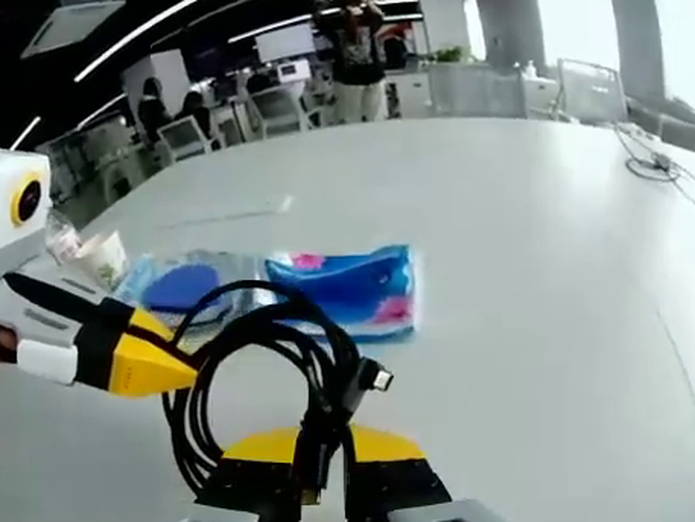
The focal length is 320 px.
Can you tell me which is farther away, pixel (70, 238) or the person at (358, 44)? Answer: The person at (358, 44) is farther.
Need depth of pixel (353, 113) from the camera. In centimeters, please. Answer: It's about 254.5 centimeters away.
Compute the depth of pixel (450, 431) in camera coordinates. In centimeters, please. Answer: Its depth is about 16.7 centimeters.
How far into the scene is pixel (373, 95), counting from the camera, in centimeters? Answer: The depth is 245.1 centimeters.
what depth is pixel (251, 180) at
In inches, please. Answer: Looks like 25.0 inches.
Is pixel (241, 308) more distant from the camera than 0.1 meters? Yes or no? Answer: yes
